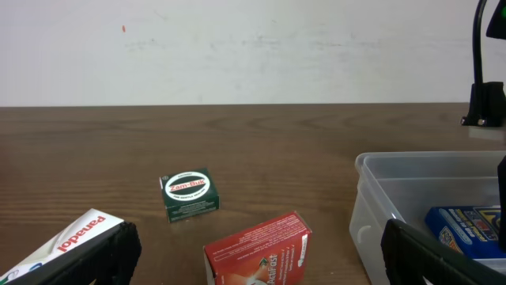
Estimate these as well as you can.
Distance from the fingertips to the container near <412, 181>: 266 millimetres.
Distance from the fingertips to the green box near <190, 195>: 234 millimetres.
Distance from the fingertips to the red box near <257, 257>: 113 millimetres.
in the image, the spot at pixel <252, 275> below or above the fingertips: Below.
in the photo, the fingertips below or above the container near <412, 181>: Below.
